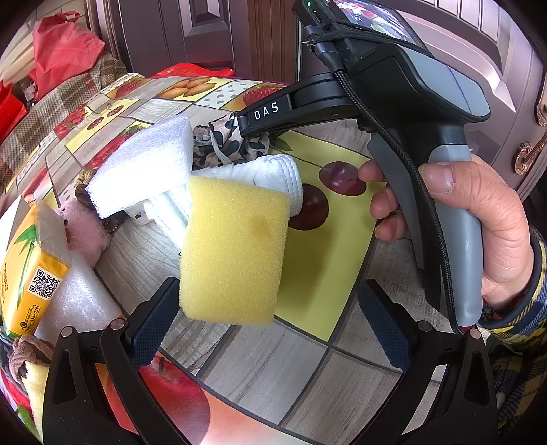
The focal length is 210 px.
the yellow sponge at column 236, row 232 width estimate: 0.040 m
